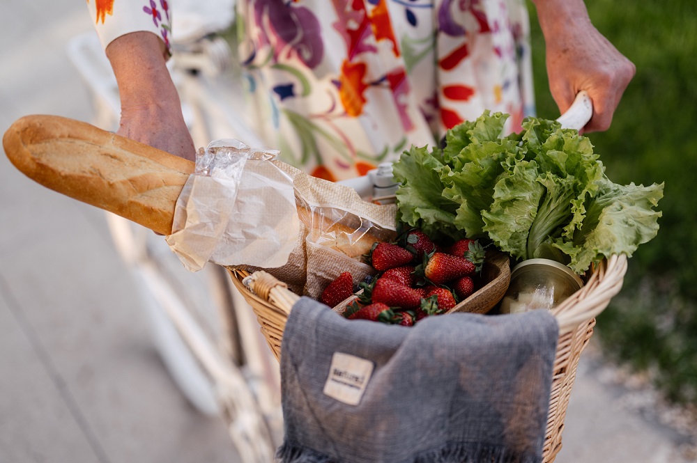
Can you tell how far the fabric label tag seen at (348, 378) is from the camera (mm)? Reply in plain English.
It's 830 millimeters away.
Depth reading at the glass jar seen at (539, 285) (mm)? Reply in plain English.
The glass jar seen at (539, 285) sits about 950 millimeters away.
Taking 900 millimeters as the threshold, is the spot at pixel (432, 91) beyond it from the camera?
Yep
